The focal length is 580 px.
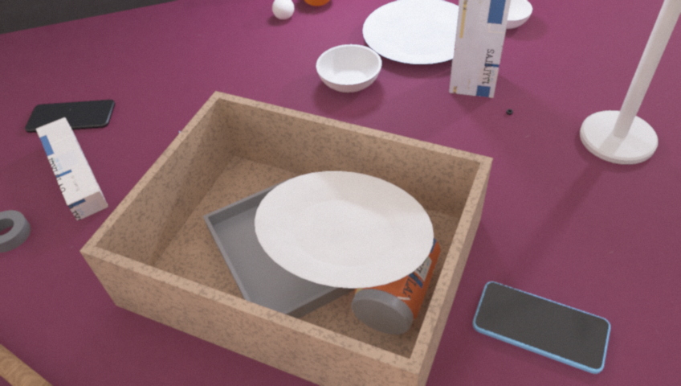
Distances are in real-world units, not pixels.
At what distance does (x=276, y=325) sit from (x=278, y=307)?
0.14 metres

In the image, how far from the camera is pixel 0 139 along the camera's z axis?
3.192 feet

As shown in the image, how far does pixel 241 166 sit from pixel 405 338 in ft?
1.23

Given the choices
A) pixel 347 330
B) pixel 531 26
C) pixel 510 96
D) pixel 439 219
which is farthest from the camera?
pixel 531 26

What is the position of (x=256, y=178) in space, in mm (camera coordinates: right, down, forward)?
(-127, -21, 877)

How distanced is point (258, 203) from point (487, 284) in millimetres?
336

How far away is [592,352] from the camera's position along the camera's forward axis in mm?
662

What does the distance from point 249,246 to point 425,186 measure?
0.25 m

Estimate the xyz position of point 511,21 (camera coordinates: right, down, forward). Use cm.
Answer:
(31.4, -31.5, 106.5)

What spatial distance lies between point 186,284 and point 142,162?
363 mm

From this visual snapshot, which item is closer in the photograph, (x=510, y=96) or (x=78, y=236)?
(x=78, y=236)

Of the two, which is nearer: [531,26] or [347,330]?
[347,330]

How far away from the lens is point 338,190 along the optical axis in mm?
745

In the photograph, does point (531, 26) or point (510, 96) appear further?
point (531, 26)

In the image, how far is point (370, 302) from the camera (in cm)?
65.2

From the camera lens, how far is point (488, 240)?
30.79 inches

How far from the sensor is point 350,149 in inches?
31.21

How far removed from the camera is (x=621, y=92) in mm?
965

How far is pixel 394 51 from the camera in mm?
1060

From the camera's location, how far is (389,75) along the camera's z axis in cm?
102.8

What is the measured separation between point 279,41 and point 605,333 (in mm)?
764

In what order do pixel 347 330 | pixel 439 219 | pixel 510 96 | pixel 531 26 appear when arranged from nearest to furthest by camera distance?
pixel 347 330 → pixel 439 219 → pixel 510 96 → pixel 531 26

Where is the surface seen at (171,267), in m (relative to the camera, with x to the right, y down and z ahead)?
(-0.227, 0.100, 0.778)
